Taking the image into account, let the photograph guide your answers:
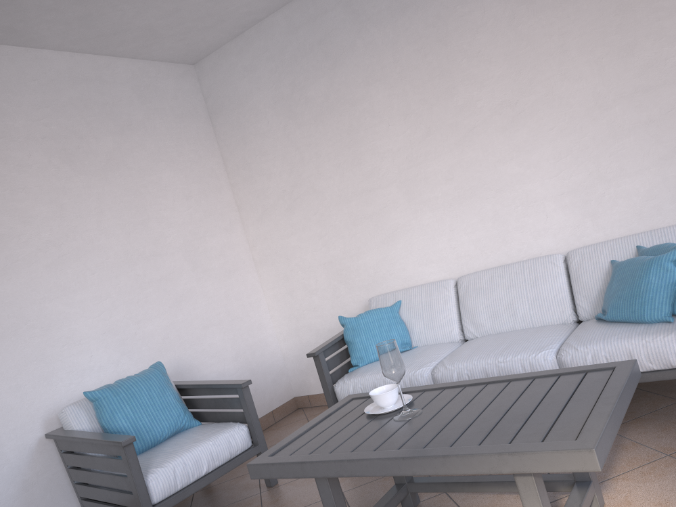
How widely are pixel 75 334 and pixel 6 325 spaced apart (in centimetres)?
39

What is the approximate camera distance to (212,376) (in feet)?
13.9

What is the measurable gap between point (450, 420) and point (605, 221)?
1836mm

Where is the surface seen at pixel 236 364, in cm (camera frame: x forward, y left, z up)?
(445, 75, -82)

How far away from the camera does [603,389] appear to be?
1.91 meters

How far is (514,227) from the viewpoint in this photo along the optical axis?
3611 mm

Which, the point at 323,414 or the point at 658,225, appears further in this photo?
the point at 658,225

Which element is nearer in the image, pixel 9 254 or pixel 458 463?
pixel 458 463

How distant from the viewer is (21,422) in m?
3.19

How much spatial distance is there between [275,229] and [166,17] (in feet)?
5.49

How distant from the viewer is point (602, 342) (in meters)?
2.68

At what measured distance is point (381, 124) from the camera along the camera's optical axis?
3988 millimetres

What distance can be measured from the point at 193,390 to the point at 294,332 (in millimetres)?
1247

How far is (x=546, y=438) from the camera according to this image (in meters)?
1.66

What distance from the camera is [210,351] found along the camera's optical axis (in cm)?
429

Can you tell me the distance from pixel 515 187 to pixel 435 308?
87 centimetres

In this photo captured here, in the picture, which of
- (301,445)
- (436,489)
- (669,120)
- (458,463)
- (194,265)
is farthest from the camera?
(194,265)

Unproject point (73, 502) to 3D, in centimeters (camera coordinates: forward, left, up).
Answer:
(330, 145, -137)

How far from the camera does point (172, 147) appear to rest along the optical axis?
446 cm

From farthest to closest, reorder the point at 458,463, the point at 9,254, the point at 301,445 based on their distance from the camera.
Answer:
the point at 9,254 → the point at 301,445 → the point at 458,463

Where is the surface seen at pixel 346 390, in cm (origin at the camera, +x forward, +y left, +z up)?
(350, -5, -80)

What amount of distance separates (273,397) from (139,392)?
1.55 meters
